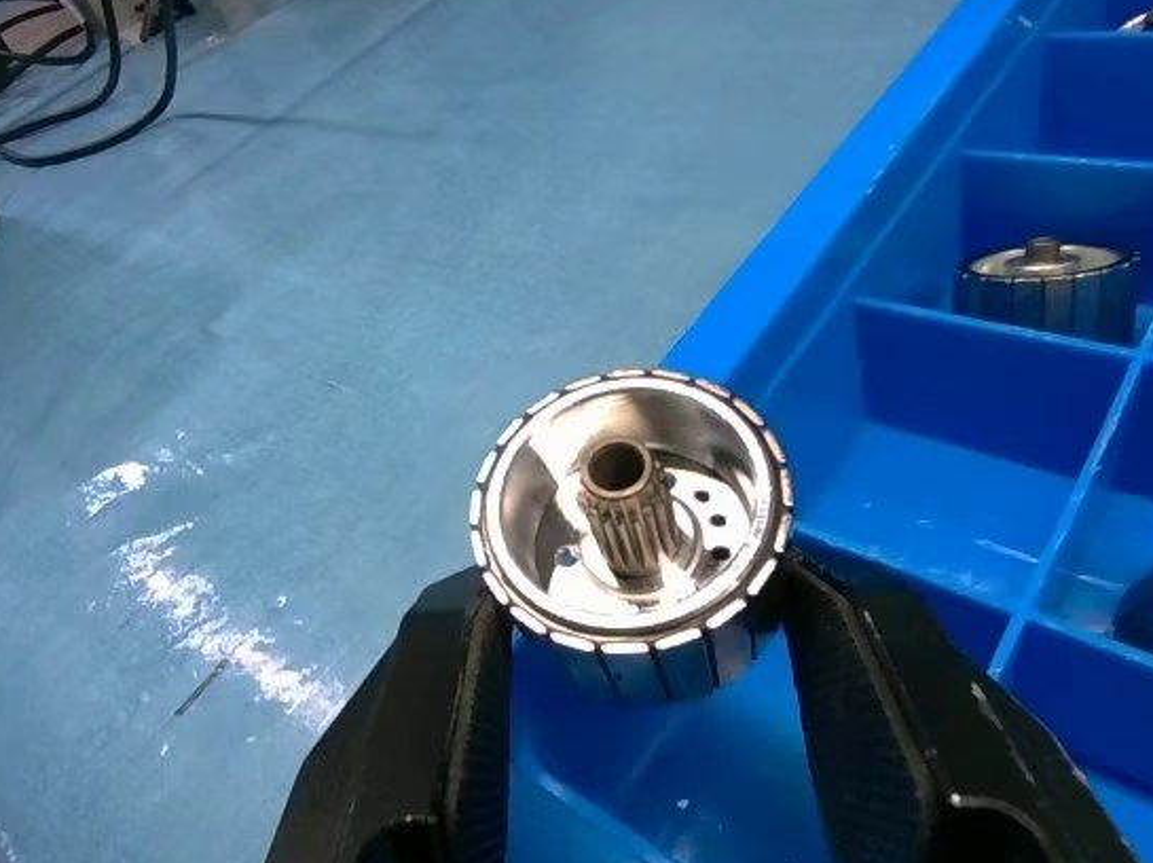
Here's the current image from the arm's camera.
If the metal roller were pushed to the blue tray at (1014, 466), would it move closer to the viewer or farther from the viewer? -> farther
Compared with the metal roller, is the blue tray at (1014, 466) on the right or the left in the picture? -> right
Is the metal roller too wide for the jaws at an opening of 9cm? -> No.
